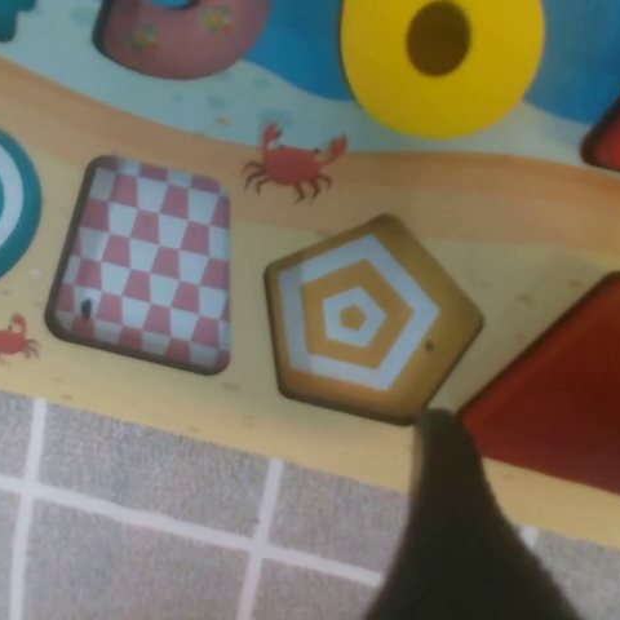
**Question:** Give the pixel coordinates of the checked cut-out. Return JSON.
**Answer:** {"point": [149, 265]}

